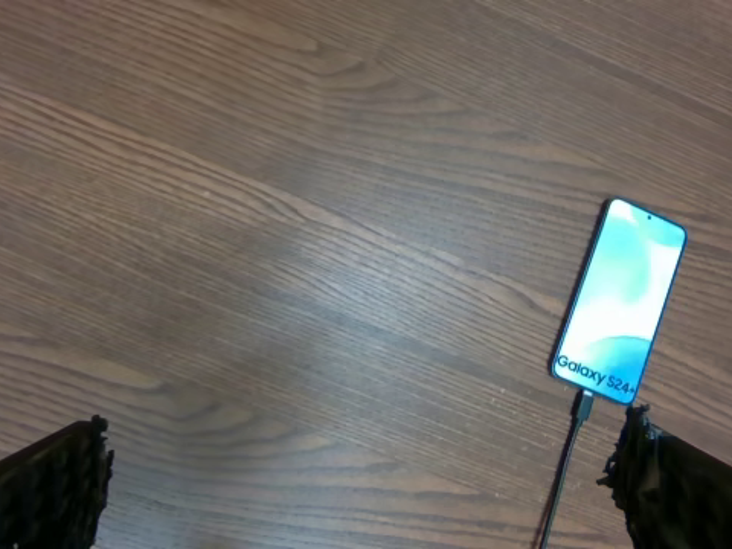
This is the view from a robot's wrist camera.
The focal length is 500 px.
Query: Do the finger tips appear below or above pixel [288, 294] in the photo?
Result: below
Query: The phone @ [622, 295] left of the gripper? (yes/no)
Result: no
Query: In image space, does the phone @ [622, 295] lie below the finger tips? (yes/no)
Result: no
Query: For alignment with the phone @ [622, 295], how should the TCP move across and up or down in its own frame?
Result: right by 223 mm, down by 118 mm
